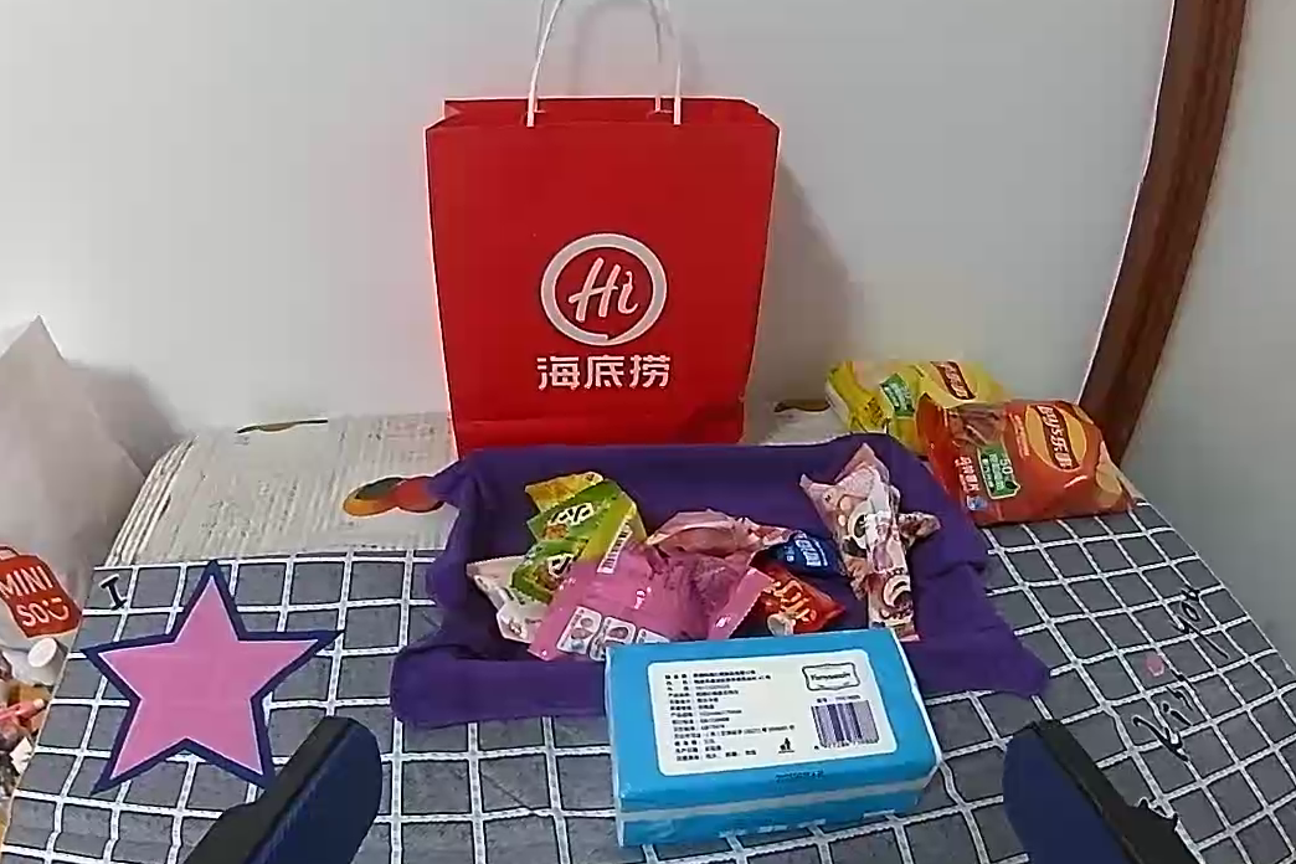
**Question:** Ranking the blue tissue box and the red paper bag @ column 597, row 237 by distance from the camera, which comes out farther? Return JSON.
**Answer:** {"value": "red paper bag"}

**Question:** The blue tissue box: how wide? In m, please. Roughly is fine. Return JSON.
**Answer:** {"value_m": 0.10}

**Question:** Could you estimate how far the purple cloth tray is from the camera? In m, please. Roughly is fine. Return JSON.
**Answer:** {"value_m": 0.38}

